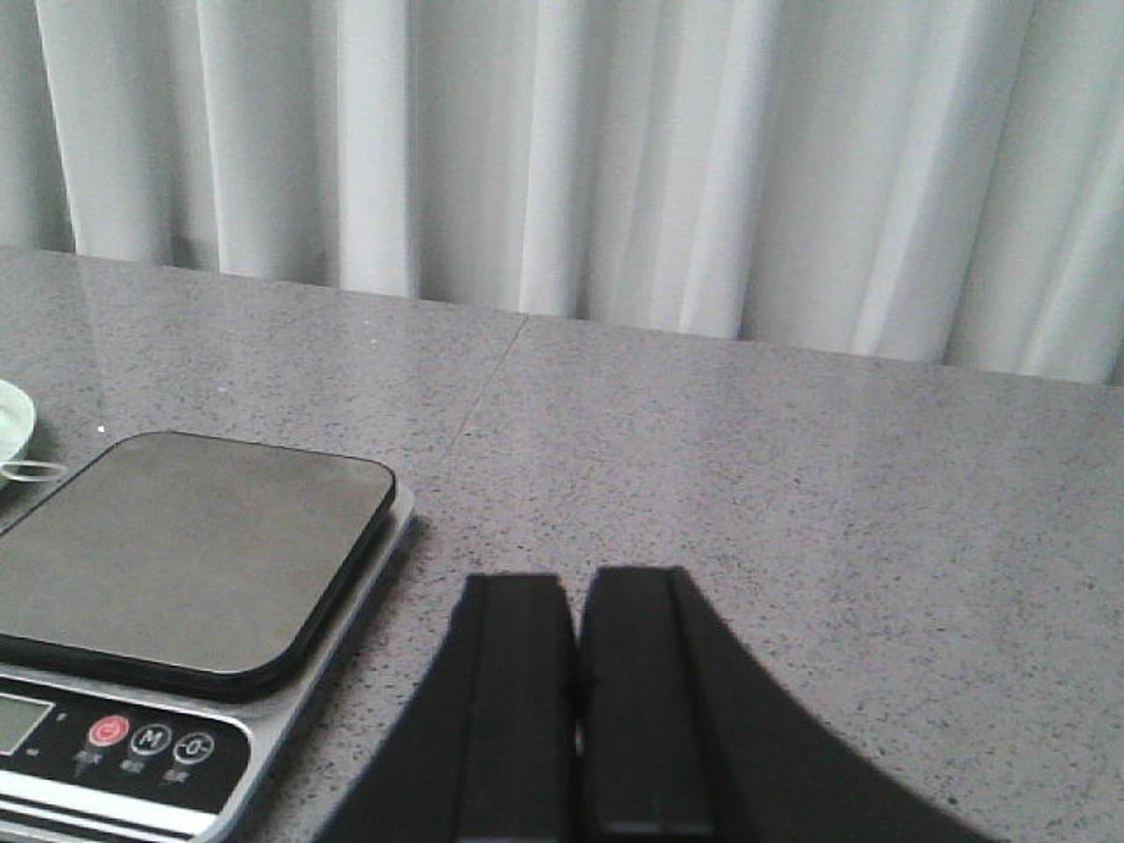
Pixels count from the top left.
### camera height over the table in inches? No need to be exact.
10

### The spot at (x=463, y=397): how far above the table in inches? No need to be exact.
0

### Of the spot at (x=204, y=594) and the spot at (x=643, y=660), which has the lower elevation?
spot at (x=204, y=594)

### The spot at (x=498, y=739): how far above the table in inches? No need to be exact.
8

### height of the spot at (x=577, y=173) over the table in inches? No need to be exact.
4

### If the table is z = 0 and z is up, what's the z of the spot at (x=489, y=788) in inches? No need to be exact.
8

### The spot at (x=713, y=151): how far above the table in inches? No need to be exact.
6

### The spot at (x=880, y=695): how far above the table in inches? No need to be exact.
0

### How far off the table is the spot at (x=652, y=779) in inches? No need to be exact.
8

